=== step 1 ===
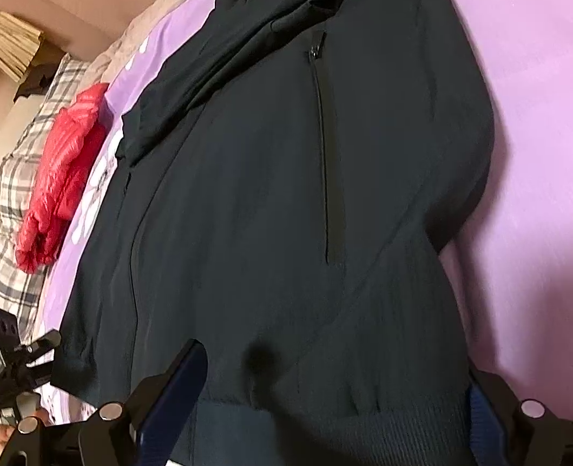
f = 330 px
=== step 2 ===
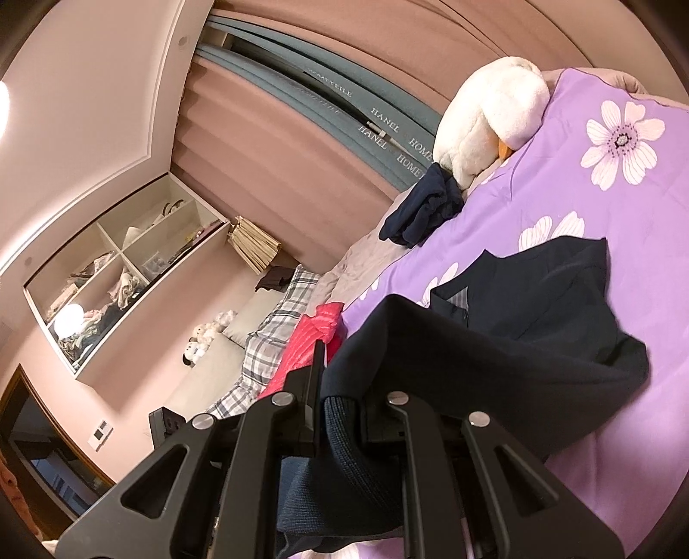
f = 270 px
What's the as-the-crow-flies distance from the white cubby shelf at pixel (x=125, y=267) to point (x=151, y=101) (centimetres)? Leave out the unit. 112.5
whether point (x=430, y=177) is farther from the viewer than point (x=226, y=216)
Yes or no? no
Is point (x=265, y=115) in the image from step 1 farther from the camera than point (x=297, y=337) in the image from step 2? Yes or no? no
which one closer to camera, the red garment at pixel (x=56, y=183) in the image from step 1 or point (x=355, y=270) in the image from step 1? point (x=355, y=270) in the image from step 1
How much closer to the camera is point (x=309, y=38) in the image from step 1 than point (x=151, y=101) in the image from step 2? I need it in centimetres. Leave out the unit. 83.1
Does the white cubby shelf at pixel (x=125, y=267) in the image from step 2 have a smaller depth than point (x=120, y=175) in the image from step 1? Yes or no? no
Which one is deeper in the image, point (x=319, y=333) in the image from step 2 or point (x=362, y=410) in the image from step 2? point (x=319, y=333) in the image from step 2
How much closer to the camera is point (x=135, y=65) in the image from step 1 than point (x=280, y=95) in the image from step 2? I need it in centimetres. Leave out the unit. 46.7
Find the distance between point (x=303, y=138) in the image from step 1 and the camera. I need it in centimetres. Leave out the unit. 18.3
